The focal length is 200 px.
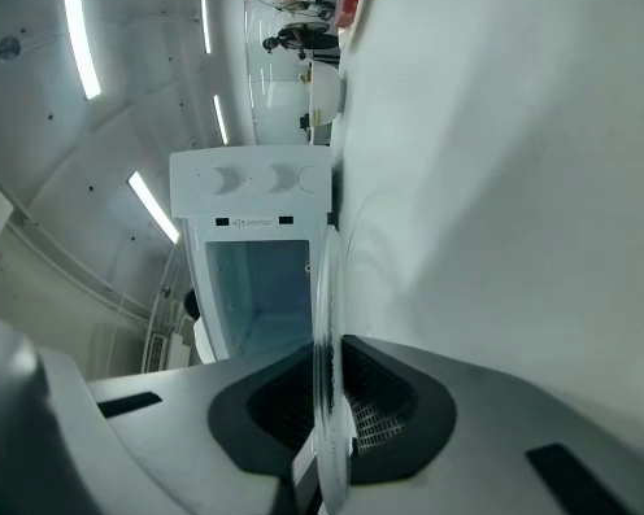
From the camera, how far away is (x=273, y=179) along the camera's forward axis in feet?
0.808

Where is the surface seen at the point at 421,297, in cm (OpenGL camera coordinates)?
(5.4, -2.3, -9.9)

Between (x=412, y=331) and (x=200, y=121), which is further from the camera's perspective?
(x=200, y=121)

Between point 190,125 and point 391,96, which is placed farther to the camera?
point 190,125

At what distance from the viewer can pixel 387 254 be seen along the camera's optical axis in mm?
140

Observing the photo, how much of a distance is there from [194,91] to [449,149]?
212.87 inches

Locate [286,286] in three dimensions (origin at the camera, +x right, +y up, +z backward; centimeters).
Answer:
(-11.0, -8.8, -60.2)

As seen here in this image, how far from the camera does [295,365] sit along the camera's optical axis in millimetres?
80

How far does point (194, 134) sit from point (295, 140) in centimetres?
239.7

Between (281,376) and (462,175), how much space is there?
0.107 metres

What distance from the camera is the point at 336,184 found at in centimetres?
31.4

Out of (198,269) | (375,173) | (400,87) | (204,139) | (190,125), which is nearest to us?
(400,87)

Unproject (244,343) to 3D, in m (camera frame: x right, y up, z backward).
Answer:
(-0.194, -0.215, -0.463)

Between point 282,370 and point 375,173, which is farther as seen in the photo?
point 375,173

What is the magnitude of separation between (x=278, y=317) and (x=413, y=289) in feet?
1.828

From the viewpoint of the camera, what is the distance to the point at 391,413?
0.227 ft

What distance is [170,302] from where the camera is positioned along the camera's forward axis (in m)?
2.832

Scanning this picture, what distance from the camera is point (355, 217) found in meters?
0.224

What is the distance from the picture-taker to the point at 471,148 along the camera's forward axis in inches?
2.12

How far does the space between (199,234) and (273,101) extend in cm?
519.7

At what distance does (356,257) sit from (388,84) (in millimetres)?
172

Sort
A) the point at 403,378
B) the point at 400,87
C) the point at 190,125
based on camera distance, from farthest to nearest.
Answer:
the point at 190,125, the point at 400,87, the point at 403,378

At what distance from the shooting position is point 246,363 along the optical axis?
7.5 cm
